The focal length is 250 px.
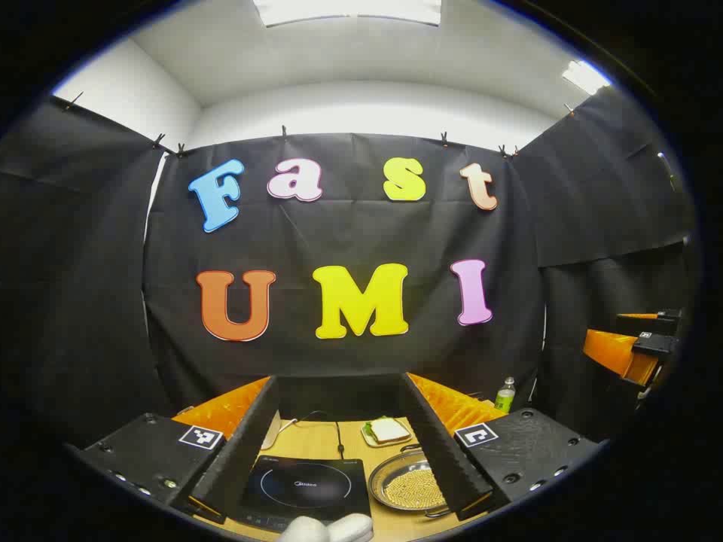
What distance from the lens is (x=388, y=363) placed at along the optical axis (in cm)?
86.9

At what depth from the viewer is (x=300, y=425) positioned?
678mm

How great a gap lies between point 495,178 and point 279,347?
4.498 ft

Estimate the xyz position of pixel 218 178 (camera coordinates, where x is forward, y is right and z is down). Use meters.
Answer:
(0.905, -0.657, -0.498)

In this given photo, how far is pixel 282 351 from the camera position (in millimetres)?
819

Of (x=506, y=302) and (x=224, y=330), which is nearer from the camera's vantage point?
(x=224, y=330)

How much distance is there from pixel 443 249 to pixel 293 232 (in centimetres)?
62.1

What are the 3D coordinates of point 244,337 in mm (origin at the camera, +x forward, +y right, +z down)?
(798, -438, 287)

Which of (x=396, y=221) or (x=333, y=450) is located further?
(x=396, y=221)

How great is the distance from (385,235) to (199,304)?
2.663ft

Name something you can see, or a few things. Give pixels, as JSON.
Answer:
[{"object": "induction cooktop", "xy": [307, 485]}]

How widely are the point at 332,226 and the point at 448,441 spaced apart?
92.7cm

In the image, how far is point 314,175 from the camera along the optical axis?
955mm

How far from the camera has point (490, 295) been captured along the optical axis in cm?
94.3

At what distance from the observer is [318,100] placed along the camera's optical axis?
1149 millimetres

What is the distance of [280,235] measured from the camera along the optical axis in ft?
2.976

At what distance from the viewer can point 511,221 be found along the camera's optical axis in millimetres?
1007

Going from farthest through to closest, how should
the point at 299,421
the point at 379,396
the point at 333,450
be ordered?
1. the point at 379,396
2. the point at 299,421
3. the point at 333,450
